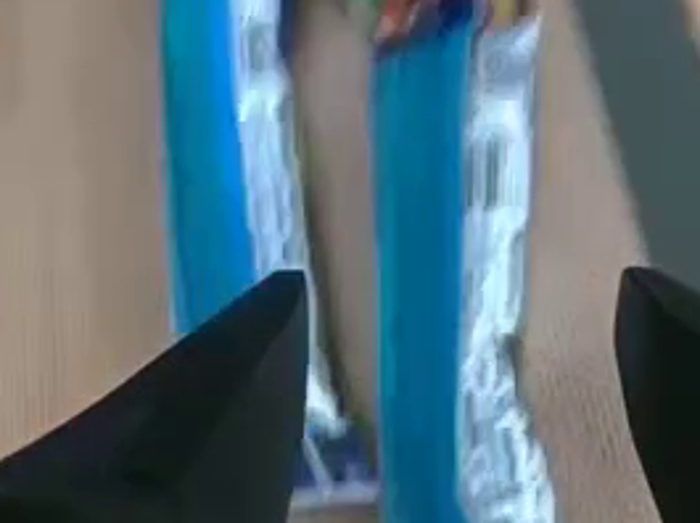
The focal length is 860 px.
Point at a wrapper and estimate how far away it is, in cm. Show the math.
Location: (236, 180)
Edge pixels: (169, 216), (302, 194)
Size in the image = sqrt((302 - 169)^2 + (216 - 194)^2) = 135 px
Actual size: about 2.7 cm
Distance = focal length * actual size / size in the image = 860 * 2.7 / 135 = 17.2 cm
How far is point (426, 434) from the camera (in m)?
0.16
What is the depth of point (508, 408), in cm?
15.5
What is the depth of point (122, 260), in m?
0.19
